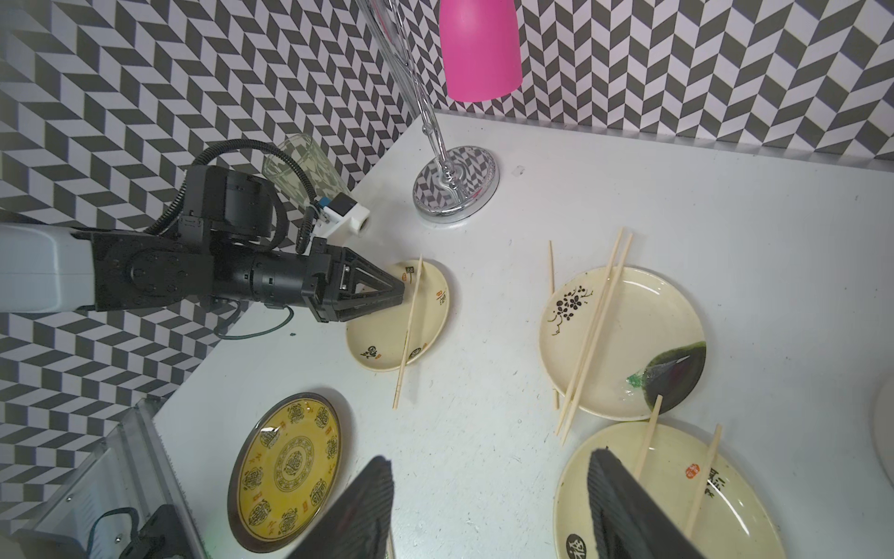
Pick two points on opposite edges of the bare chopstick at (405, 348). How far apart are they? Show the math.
Physical span ≈ 19.6 cm
Edge pixels: (395, 408), (422, 257)
Apparent span = √((422 − 395)² + (408 − 257)²) = 153 px
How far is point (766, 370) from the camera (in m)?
0.28
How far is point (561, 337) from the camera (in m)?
0.34
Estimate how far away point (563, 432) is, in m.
0.30
